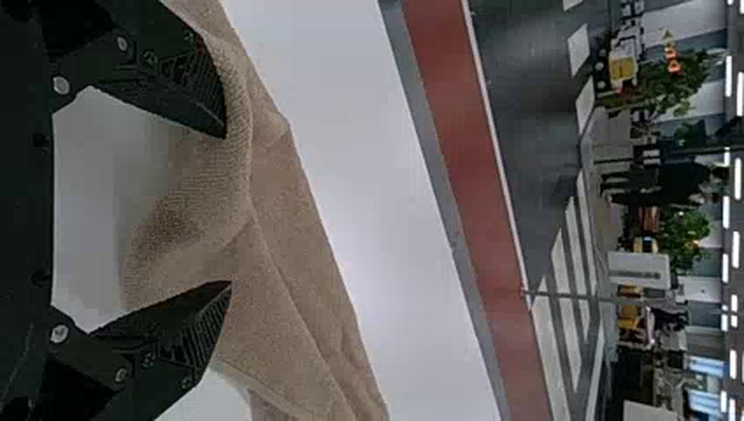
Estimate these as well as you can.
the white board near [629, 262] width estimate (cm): 57
